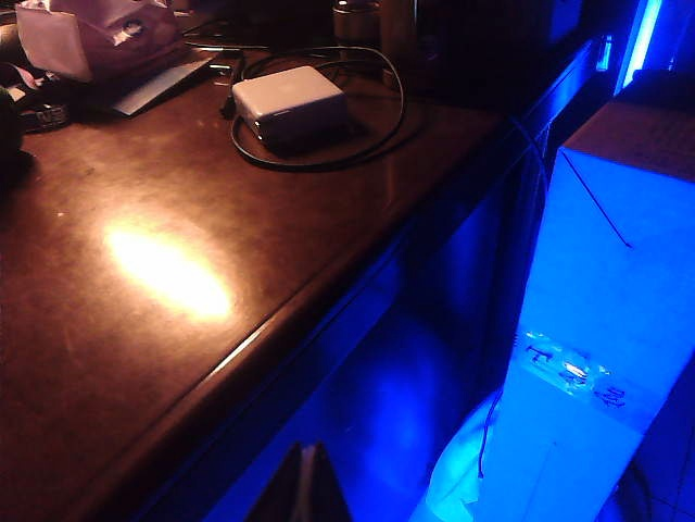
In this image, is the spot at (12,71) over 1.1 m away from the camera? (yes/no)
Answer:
No
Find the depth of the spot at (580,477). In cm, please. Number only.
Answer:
46.3
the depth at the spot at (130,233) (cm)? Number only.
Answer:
32.8
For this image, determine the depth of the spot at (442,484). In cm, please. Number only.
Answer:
82.4
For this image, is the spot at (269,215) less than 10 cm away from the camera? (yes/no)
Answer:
No
